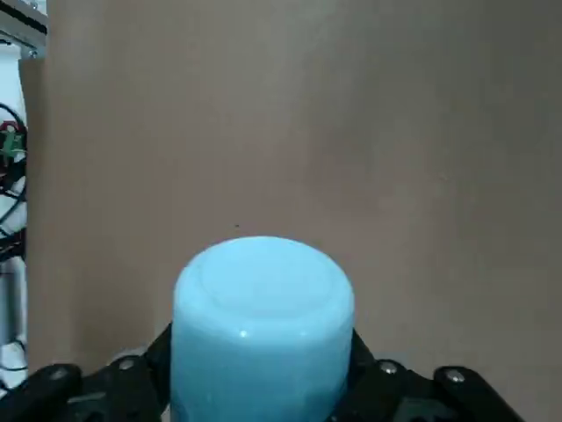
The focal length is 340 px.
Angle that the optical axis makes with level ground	79 deg
